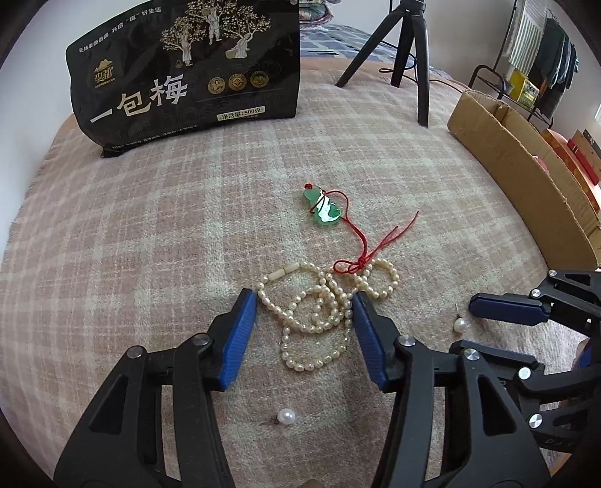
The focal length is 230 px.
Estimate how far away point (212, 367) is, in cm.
6.6
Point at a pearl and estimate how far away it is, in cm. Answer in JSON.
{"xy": [286, 416], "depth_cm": 8.4}
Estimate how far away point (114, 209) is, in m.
0.142
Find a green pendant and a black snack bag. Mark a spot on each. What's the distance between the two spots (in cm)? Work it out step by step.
Green pendant: pixel (326, 214), depth: about 14.8 cm
Black snack bag: pixel (165, 68), depth: about 14.0 cm
Difference across the image: about 19.5 cm
Depth difference = 14.8 - 14.0 = 0.8 cm
Distance = sqrt(difference across the image^2 + depth difference^2) = sqrt(19.5^2 + 0.8^2) = 19.5 cm
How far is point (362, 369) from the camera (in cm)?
10.1
